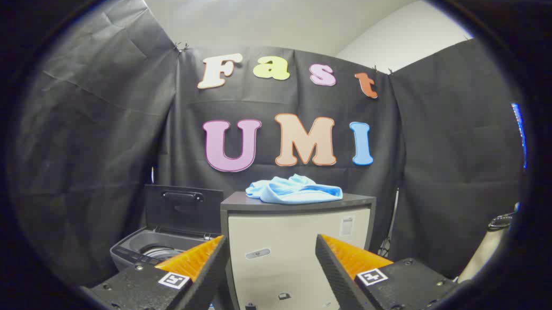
So is the cabinet located at x=298, y=270 further from the camera than 50 centimetres, would you say? (Y/N) -> N
Checking: how far is the crumpled blue cloth located at x=295, y=190 from my camera right now? -> approx. 41.3 centimetres
please estimate depth for the washing machine located at x=157, y=249 -> approx. 45.9 centimetres
distance from camera to the point at x=299, y=94? -> approx. 98.4 centimetres
Estimate the camera's range to the point at x=141, y=246. -> approx. 41.4 centimetres
Which is the closer of the two, the point at x=301, y=223 or the point at x=387, y=160? -> the point at x=301, y=223
what depth is the point at x=300, y=74 at -> approx. 102.4 centimetres
